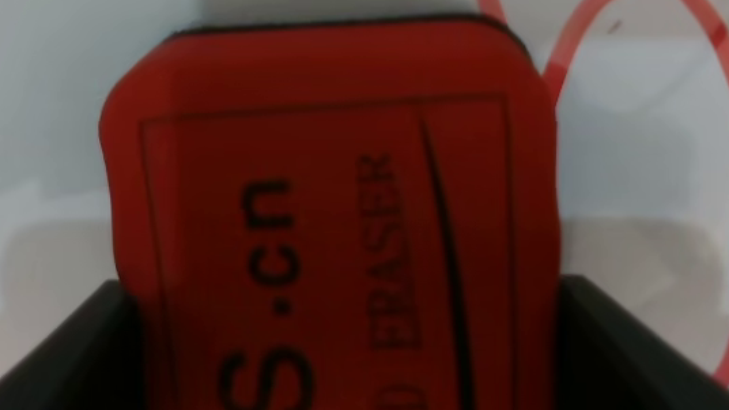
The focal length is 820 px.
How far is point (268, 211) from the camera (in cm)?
9.9
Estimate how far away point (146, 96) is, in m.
0.099
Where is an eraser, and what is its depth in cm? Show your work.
Pixel: (325, 224)
Endpoints: (113, 220), (559, 220)
Span in pixels = 559 − 113 = 446 px
Physical span ≈ 5.4 cm
Distance = focal length × physical span ÷ span in pixels = 820 × 5.4 ÷ 446 = 9.9 cm
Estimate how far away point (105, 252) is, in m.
0.123
